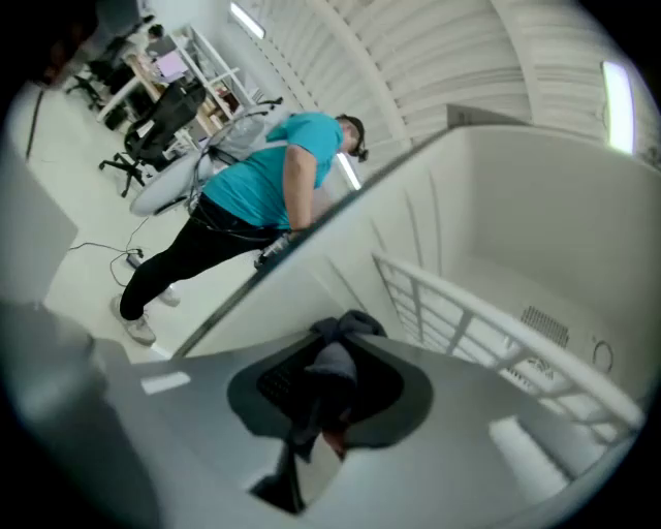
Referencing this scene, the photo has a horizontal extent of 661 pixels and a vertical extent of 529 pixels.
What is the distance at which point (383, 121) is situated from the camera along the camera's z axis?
1.691 meters

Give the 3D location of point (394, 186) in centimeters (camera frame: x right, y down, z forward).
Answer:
(4.8, -5.4, 10.7)

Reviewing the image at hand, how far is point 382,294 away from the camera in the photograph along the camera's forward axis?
5.46 inches

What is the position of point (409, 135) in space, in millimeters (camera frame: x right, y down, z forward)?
(1025, -1594, 1594)

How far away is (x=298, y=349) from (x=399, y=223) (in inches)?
4.59

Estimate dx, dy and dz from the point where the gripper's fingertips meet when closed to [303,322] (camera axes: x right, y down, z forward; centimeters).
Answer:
(-1.4, -0.5, 0.2)

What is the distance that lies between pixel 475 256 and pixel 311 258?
284 mm

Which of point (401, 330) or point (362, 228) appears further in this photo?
point (401, 330)

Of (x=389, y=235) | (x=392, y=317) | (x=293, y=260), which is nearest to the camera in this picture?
(x=293, y=260)

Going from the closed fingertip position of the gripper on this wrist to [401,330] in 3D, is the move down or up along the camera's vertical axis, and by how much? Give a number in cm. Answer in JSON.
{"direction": "down", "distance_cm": 4.2}

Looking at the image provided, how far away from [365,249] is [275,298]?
2.80 inches

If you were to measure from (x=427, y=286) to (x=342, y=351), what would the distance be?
7.0cm

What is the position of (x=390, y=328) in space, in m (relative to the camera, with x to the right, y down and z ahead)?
(0.070, 0.083, 0.167)

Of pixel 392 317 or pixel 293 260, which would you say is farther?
pixel 392 317

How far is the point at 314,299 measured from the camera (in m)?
0.107

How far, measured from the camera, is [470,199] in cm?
16.8

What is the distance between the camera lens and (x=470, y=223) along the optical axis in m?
0.186

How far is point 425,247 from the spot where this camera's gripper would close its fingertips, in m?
0.130

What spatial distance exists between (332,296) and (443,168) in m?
0.166

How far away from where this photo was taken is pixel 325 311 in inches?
4.49

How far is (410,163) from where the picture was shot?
4.24 inches

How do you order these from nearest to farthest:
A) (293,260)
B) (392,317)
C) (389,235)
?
(293,260), (389,235), (392,317)

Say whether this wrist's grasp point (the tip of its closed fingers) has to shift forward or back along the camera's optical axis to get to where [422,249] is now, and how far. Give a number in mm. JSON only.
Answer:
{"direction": "forward", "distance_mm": 40}

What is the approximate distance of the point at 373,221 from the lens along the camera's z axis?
10.8 centimetres

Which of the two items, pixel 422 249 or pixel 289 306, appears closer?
pixel 289 306

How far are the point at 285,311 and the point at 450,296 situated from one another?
0.333ft

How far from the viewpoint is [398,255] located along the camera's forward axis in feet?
0.431
